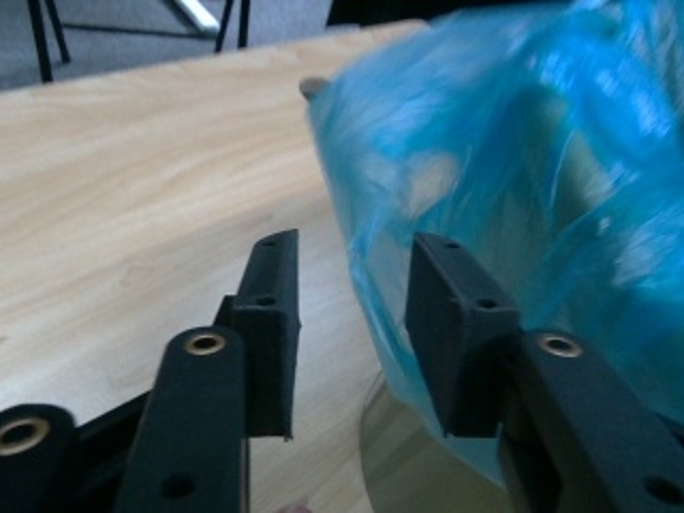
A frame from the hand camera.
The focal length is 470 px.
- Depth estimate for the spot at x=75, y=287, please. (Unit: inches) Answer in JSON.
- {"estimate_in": 10.0}
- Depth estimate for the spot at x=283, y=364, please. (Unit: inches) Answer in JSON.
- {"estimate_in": 3.1}
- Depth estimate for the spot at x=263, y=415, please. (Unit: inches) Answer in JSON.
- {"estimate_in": 3.2}
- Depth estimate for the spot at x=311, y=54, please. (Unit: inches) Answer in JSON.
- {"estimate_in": 18.9}
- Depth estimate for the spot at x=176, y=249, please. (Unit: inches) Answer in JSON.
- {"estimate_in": 11.3}
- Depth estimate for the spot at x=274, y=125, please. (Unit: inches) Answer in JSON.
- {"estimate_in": 15.5}
